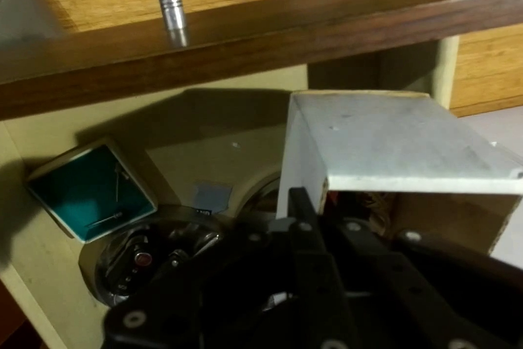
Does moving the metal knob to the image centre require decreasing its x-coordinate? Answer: no
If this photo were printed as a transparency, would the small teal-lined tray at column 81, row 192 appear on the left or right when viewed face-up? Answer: left
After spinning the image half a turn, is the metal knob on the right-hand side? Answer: yes
